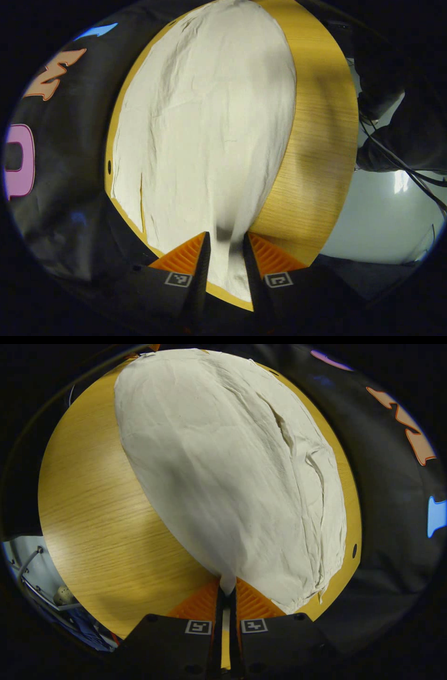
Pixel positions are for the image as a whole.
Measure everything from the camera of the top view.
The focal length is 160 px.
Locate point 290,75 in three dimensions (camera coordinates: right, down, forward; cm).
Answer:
(5.9, -9.4, 10.3)

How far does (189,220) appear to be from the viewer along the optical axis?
17.6 centimetres

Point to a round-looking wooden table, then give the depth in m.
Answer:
[319,140], 0.098 m

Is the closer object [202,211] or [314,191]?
[314,191]

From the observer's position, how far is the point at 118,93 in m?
0.497

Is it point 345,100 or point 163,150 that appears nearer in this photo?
point 345,100

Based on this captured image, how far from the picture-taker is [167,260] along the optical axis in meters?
0.083

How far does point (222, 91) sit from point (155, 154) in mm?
142

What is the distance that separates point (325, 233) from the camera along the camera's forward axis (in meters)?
0.092

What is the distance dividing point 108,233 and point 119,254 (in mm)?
130

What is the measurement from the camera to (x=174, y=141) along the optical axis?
0.190 meters

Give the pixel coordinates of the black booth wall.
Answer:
[66,163]

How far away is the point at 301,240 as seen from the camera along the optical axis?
10.4cm

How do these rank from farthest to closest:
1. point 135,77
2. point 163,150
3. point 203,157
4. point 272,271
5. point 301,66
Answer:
point 135,77
point 163,150
point 203,157
point 301,66
point 272,271

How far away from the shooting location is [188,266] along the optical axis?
7.8 centimetres

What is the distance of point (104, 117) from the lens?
0.475 metres

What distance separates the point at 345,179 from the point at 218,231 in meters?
0.134

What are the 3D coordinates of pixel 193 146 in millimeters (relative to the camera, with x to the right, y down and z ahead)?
(-34, -27, 169)

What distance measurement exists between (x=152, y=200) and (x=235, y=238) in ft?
0.532
